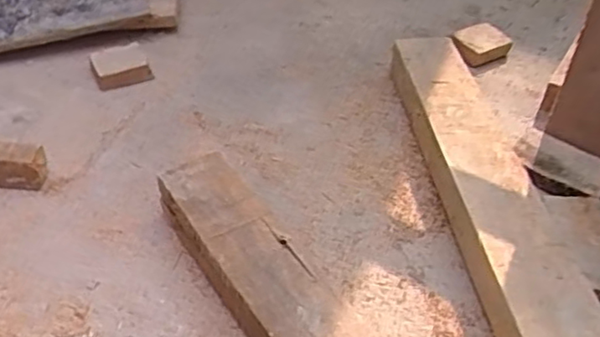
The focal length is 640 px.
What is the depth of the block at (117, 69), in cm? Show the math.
Endpoints: (93, 73), (147, 59)
True size ≈ 5.4 cm
Size in the image = √((147 - 93)² + (73 - 59)²) = 56 px
Depth = focal length × true size / size in the image = 640 × 5.4 / 56 = 61.7 cm
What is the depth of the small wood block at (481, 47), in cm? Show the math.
Endpoints: (461, 55), (510, 37)
True size ≈ 5.5 cm
Size in the image = √((510 - 461)² + (55 - 37)²) = 52 px
Depth = focal length × true size / size in the image = 640 × 5.5 / 52 = 67.7 cm
